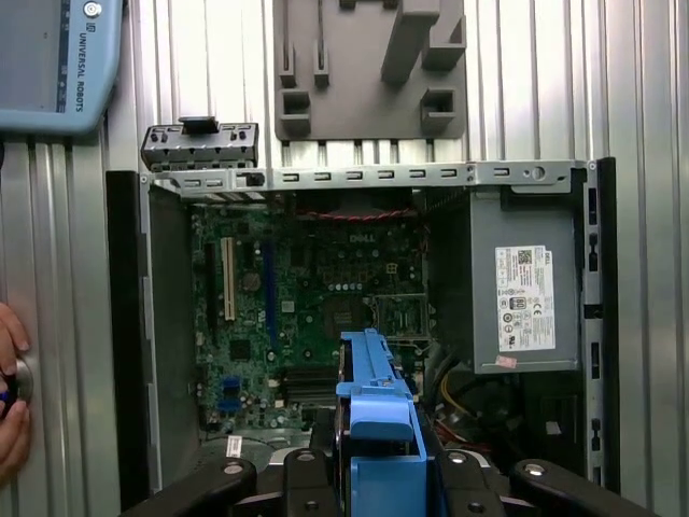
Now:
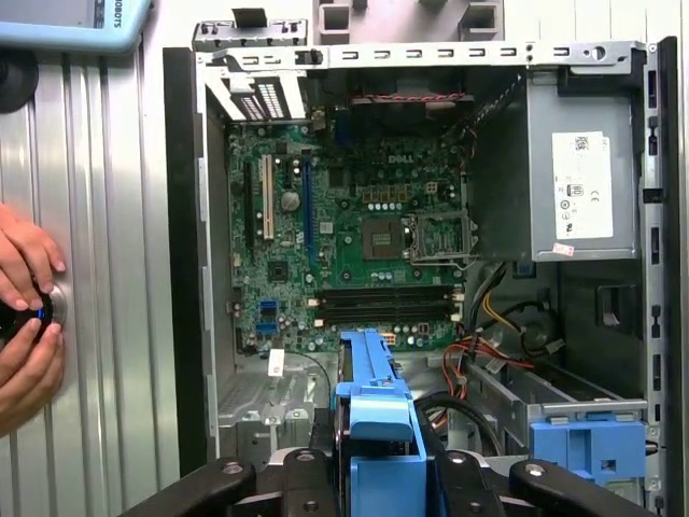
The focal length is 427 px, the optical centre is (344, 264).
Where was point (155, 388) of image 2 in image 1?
hidden
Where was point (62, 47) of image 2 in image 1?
[24, 130]
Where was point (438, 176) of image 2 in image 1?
[399, 254]
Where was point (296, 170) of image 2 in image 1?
[257, 251]
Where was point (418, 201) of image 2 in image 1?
[379, 280]
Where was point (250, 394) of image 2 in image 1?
hidden
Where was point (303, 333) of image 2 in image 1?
[265, 410]
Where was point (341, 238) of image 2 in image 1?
[303, 317]
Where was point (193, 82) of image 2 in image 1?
[137, 203]
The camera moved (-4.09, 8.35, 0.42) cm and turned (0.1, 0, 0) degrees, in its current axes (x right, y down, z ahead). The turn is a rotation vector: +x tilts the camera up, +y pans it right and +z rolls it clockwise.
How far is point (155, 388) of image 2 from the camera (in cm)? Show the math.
In image 1: hidden, so can't triangulate
Estimated depth ≈ 46.7 cm
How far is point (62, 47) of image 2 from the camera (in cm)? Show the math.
In image 1: (24, 130)
Lens distortion: small
Without the rotation = (24, 130) rotated by (-0.1, 0, 0) degrees = (24, 131)
Disparity in y = 131 − 47 = 84 px
Pixels from centre = 131 − 264 = -133 px
Depth = (focal length × move down − pixels from centre × move ahead) / disparity = (427 × 8.35 − (-133) × 0.42) / 84 = (3565.45 − (-55.86)) / 84 = 3621.31 / 84 = 43.1 cm
